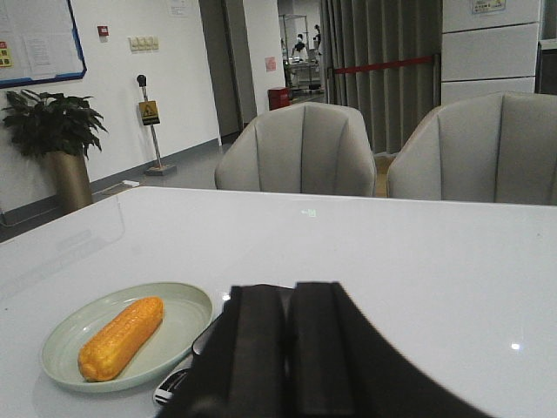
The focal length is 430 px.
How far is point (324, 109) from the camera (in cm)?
126.3
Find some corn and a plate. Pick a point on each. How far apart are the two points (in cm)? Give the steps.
Corn: pixel (107, 353), depth ≈ 45.1 cm
Plate: pixel (188, 306), depth ≈ 57.0 cm
Difference in the image plane ≈ 6.2 cm
Depth difference = 57.0 - 45.1 = 11.9 cm
Straight-line distance = √(difference in the image plane² + depth difference²) = √(6.2² + 11.9²) = 13.4 cm
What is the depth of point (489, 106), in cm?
106.9
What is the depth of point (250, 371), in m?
0.076
